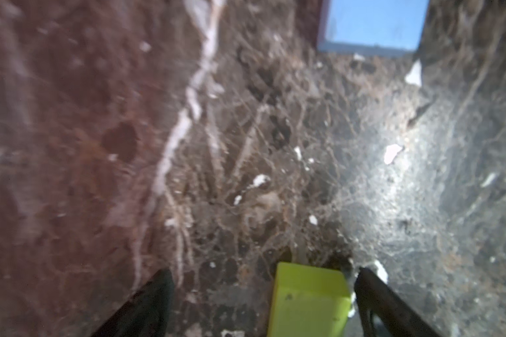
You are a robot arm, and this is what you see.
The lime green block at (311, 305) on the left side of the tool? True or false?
false

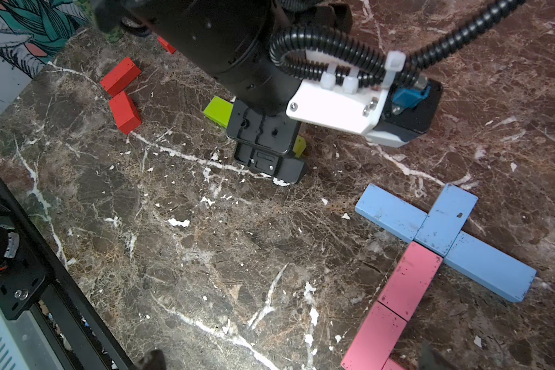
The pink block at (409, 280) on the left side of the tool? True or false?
false

